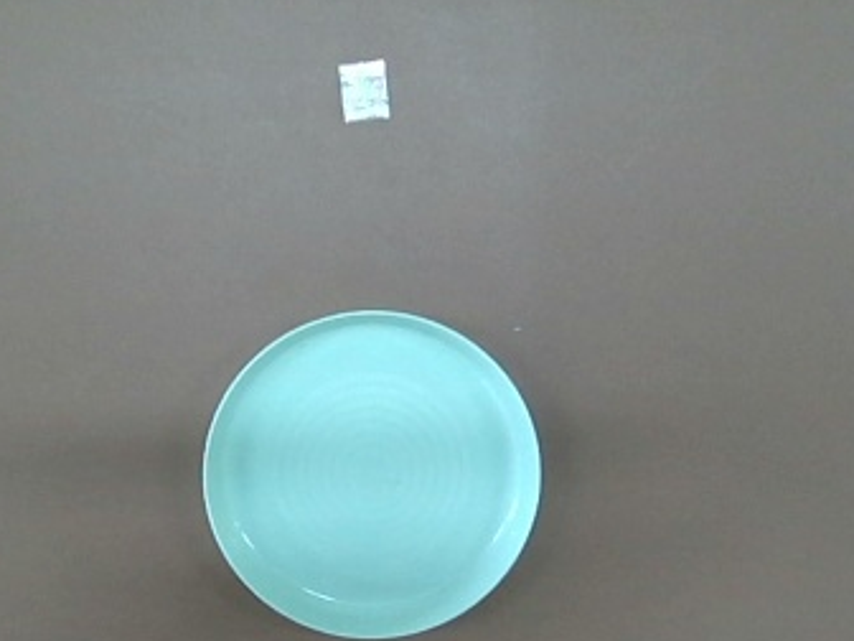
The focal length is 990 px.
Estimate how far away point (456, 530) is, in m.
0.558
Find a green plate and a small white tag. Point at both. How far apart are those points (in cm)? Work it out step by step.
Green plate: at (372, 448), depth ≈ 55.0 cm
Small white tag: at (367, 100), depth ≈ 51.6 cm
Offset in the image plane ≈ 18.4 cm
Depth offset = 55.0 - 51.6 = 3.4 cm
Total distance = √(offset in the image plane² + depth offset²) = √(18.4² + 3.4²) = 18.7 cm
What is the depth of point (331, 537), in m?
0.559
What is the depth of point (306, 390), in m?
0.543
